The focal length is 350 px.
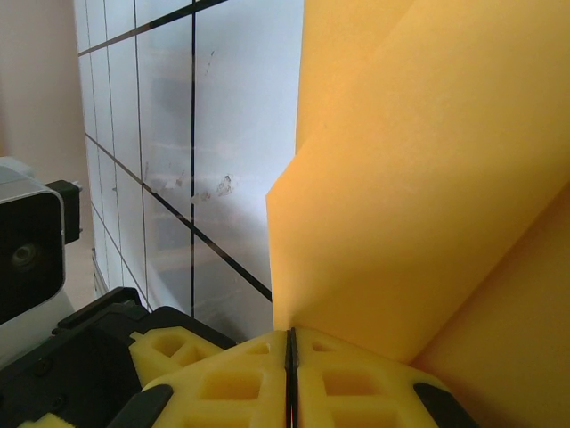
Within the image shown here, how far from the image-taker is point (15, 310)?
4.40 inches

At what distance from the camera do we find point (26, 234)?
0.352 feet

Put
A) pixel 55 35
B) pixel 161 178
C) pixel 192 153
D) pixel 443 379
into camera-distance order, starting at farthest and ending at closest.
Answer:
pixel 55 35 > pixel 161 178 > pixel 192 153 > pixel 443 379

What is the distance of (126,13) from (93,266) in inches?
18.99

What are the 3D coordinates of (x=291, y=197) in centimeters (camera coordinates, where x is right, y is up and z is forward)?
(0.2, 0.5, 8.5)

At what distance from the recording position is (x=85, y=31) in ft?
1.274

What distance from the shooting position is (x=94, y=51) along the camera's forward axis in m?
0.357

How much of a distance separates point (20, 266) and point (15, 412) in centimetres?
4.6

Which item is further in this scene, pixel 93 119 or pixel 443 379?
pixel 93 119

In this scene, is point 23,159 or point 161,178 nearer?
point 161,178

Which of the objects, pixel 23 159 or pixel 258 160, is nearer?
pixel 258 160

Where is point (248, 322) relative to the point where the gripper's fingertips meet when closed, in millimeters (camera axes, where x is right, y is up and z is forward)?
(-16, -7, 48)

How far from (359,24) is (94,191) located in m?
0.492

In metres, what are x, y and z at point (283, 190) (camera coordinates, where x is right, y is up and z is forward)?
(0.000, 0.007, 0.087)

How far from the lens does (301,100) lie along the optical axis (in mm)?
90

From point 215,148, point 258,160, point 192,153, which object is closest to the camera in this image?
point 258,160

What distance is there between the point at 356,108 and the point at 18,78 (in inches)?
22.12

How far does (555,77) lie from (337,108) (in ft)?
0.117

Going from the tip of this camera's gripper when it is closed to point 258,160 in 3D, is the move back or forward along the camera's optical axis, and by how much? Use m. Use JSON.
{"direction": "forward", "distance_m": 0.027}

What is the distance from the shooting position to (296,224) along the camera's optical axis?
85mm

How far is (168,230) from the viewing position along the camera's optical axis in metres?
0.215

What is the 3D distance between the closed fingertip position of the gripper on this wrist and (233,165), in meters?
0.073

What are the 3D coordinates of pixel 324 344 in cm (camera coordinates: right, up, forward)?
(0.9, -2.9, 7.9)

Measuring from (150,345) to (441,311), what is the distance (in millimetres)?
104

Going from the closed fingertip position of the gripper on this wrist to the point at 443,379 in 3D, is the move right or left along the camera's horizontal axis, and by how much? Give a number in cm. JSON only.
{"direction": "right", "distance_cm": 2.8}

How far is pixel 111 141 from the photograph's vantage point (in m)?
0.337

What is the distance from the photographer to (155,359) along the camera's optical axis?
12.2 centimetres
